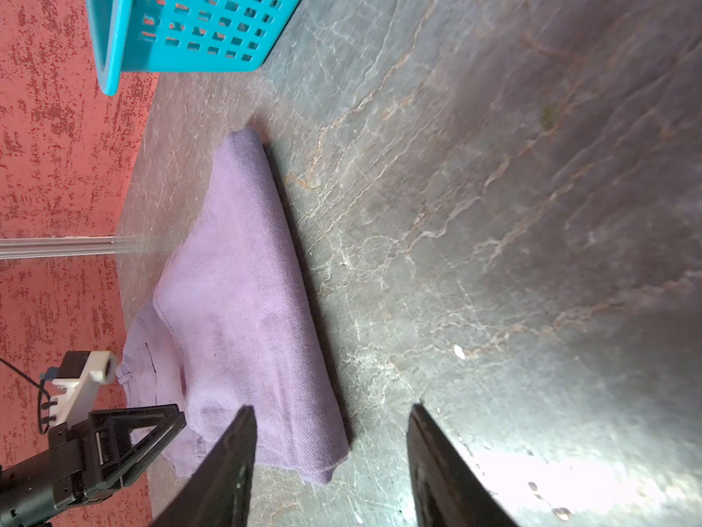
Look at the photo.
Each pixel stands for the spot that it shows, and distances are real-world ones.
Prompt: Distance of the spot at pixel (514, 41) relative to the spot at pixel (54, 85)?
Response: The Euclidean distance from the spot at pixel (54, 85) to the spot at pixel (514, 41) measures 58.7 centimetres.

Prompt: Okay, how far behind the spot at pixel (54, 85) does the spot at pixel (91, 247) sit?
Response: In this image, the spot at pixel (91, 247) is behind the spot at pixel (54, 85) by roughly 36.9 centimetres.

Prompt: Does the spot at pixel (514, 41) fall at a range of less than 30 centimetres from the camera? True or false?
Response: True

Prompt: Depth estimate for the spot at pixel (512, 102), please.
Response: Relative to the camera, the spot at pixel (512, 102) sits at a depth of 12.5 centimetres.

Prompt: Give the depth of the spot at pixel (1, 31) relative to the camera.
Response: The spot at pixel (1, 31) lies at roughly 31.5 centimetres from the camera.

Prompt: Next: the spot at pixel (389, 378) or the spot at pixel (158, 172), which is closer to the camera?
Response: Of the spot at pixel (158, 172) and the spot at pixel (389, 378), the one nearer the lens is the spot at pixel (389, 378).

